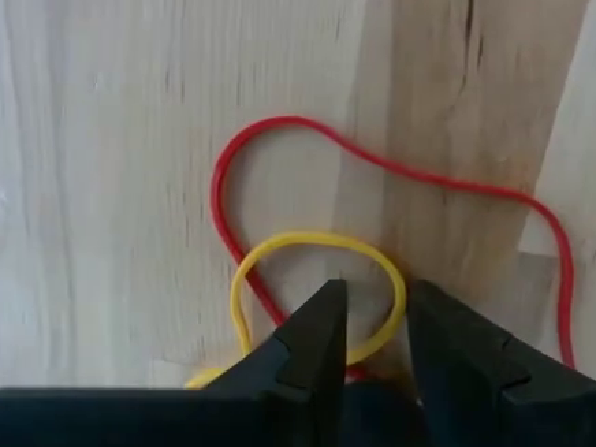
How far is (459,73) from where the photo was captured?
0.09m

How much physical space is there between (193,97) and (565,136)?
0.08 meters

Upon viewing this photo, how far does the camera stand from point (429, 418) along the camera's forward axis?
0.281 feet

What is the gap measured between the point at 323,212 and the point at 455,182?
0.03 m

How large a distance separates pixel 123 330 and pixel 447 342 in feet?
0.29

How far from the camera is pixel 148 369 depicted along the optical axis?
0.417 ft

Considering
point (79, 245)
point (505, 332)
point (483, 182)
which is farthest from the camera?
point (79, 245)

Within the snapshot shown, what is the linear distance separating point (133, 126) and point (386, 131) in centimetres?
5.8

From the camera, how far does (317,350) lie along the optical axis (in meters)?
0.07

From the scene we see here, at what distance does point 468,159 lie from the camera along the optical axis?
0.312ft

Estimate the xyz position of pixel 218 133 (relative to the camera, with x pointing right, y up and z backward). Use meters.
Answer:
(-0.018, 0.021, -0.103)

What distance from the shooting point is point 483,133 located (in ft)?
0.30

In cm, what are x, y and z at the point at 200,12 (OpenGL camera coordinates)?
(-2.1, 4.5, -9.6)

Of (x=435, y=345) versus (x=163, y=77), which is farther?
(x=163, y=77)

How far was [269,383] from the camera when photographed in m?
0.06

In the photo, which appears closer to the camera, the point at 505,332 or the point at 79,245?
the point at 505,332

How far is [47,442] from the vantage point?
0.124 ft
